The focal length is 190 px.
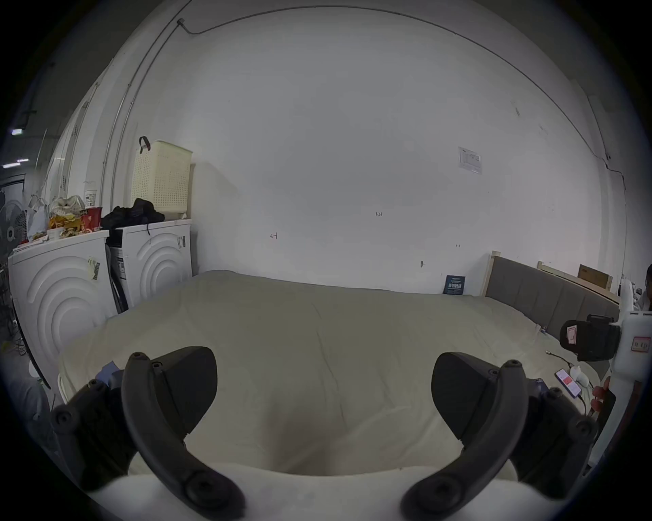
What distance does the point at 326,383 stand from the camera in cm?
42.0

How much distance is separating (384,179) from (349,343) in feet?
3.158

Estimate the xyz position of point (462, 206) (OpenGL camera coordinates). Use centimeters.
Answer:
(93.3, 37.7, -108.1)

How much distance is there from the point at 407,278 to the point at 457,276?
403 millimetres

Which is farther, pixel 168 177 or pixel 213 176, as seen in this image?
pixel 213 176

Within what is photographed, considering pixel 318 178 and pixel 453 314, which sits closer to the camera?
pixel 453 314

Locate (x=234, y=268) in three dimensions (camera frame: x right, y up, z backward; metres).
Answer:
(-0.652, -0.050, -1.265)

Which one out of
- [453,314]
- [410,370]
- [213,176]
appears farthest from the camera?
[213,176]

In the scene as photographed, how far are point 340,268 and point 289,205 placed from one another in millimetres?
509

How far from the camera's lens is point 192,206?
3.894 feet

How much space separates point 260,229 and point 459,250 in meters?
1.363

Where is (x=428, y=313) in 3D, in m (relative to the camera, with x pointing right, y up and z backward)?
(0.505, -0.260, -0.851)

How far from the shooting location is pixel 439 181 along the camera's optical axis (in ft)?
3.479

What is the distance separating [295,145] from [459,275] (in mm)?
1433

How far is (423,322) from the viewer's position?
29.72 inches

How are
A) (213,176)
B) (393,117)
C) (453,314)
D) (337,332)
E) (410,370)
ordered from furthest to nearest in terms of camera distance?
(213,176) > (393,117) > (453,314) > (337,332) > (410,370)

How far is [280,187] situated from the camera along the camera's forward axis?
1.134 meters

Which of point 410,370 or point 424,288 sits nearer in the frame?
point 410,370

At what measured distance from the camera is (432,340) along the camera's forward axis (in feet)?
2.023

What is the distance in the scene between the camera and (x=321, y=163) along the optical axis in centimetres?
109.1

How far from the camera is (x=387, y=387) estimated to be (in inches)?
16.13

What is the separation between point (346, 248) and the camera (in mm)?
1189

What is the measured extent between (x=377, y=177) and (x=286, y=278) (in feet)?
2.858
